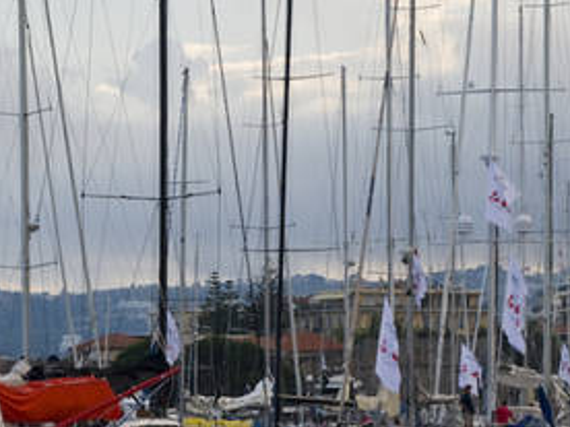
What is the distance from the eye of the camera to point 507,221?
4515cm

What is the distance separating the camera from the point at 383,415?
50.2 m

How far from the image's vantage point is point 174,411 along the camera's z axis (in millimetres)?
56319

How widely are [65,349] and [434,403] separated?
30.6m

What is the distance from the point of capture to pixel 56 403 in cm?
3848

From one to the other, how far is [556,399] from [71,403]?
18808mm

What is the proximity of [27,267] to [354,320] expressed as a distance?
16.1 m

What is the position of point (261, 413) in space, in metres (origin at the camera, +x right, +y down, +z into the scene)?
(-1.12, 9.59, 77.67)

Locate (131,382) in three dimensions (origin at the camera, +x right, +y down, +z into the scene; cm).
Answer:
(-395, 437, 4218)

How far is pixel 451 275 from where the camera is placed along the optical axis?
5907 cm

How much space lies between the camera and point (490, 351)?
153ft

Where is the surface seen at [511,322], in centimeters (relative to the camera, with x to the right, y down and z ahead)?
(636, 309, 4515)

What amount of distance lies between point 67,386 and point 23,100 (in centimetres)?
1053

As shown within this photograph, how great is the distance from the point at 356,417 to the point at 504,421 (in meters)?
5.55

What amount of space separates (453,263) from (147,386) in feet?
67.1

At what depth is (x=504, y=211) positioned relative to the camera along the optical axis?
45.3 meters

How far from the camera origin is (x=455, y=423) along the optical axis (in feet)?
155

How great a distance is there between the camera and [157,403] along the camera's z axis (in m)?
51.3
